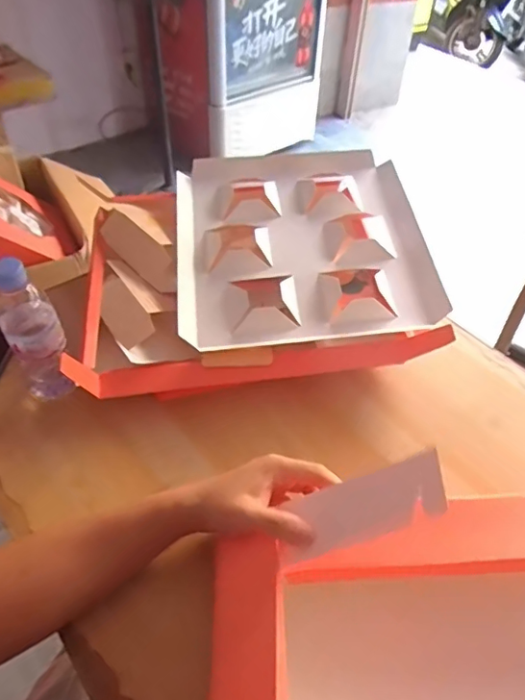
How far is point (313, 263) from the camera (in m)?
0.748
